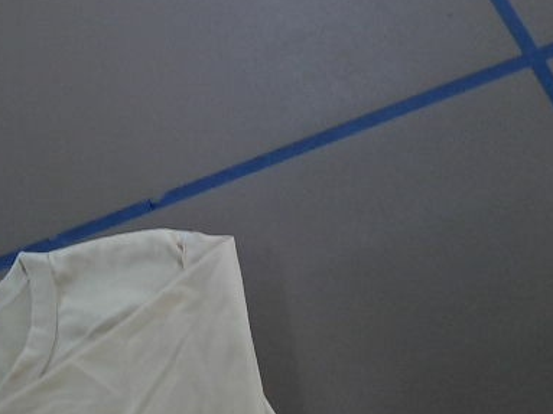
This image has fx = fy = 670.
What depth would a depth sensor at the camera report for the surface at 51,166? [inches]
18.2 inches
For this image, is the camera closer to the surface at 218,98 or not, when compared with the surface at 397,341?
No
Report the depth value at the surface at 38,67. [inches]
19.4 inches
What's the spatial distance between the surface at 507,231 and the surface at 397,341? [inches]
3.7 inches
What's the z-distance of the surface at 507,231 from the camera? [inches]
16.3 inches
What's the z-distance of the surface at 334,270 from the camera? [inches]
16.3 inches
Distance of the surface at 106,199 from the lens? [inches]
17.6 inches
